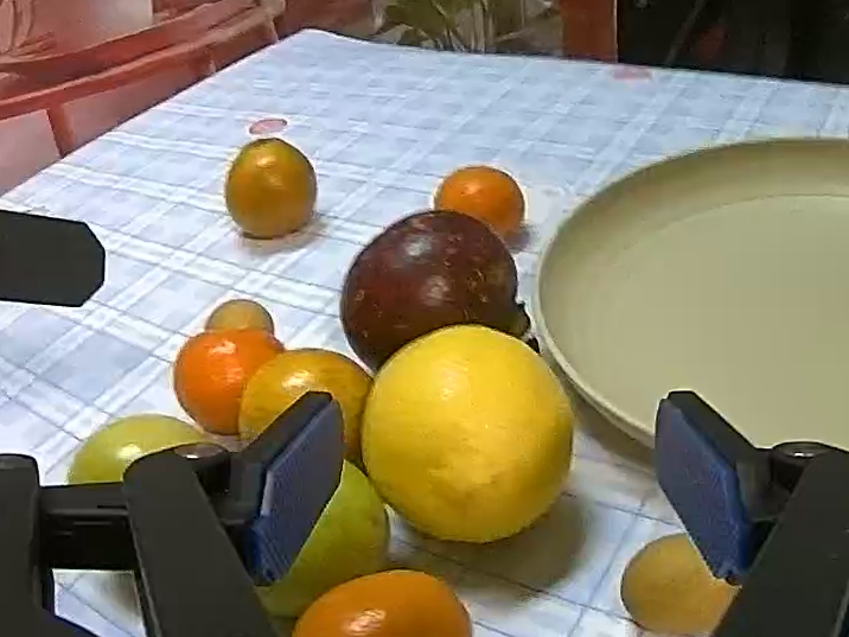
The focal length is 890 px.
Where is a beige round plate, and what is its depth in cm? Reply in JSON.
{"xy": [721, 272], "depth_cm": 32.0}
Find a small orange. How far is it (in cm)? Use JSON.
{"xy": [397, 610], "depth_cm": 17.7}
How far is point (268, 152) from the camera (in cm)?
38.6
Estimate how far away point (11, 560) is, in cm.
6.5
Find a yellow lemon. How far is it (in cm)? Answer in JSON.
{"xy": [464, 422], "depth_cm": 20.8}
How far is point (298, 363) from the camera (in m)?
0.25
